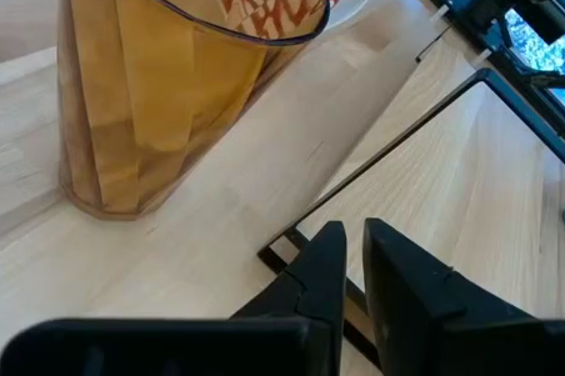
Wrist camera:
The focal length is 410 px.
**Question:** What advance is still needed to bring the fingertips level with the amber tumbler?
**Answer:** 0.025 meters

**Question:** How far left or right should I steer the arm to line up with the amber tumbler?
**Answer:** 0.037 meters to the left

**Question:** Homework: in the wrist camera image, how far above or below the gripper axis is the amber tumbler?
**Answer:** 0.054 meters up

